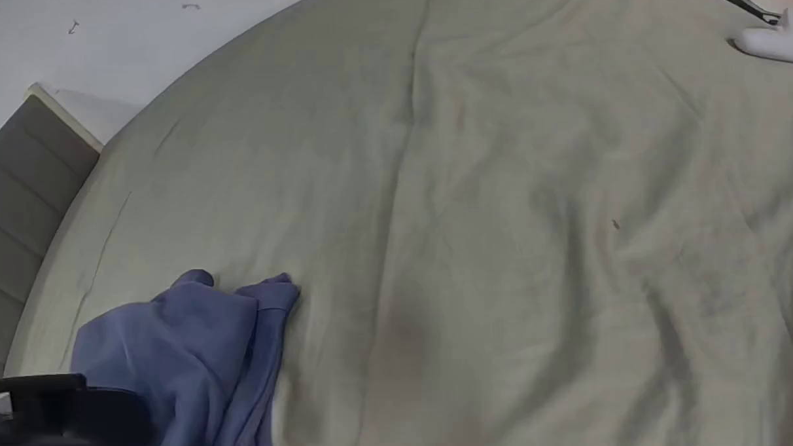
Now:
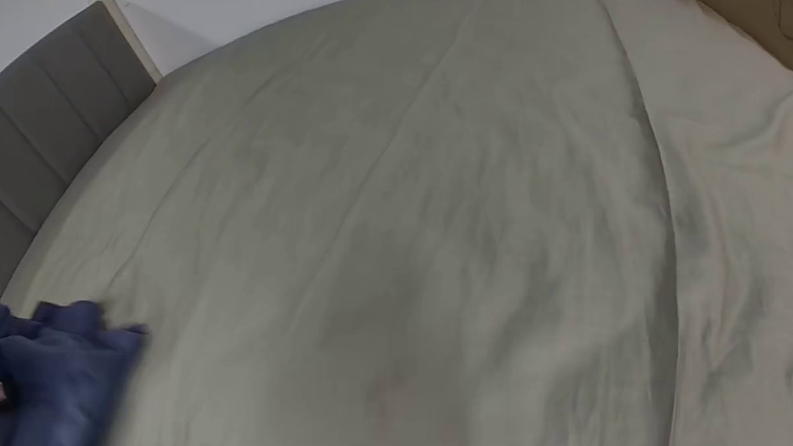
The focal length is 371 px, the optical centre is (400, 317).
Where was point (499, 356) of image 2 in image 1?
[275, 260]
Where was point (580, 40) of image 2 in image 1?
[395, 10]
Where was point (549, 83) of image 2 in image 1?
[354, 58]
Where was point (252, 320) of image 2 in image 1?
[155, 294]
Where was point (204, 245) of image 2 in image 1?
[131, 260]
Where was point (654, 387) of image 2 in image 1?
[379, 244]
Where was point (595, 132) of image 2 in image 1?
[375, 83]
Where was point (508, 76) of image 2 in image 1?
[325, 65]
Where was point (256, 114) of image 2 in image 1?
[163, 158]
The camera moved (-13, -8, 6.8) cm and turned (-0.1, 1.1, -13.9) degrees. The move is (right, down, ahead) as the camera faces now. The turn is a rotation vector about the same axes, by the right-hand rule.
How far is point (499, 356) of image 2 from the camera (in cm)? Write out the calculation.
Match in image 1: (275, 260)
Lens distortion: small
Without the rotation = (275, 260) rotated by (0.1, -1.1, 13.9) degrees = (285, 230)
Parallax in x = 285 - 499 = -214 px
Pixels from centre = 285 - 400 = -115 px
Depth = (focal length * move right - pixels from centre * move ahead) / parallax = (371 * (-13) - (-115) * 6.8) / (-214) = (-4823 - (-782)) / (-214) = -4041 / (-214) = 18.9 cm
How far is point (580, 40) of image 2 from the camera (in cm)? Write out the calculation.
Match in image 1: (395, 10)
Lens distortion: too large to triangulate
Depth: about 33.7 cm
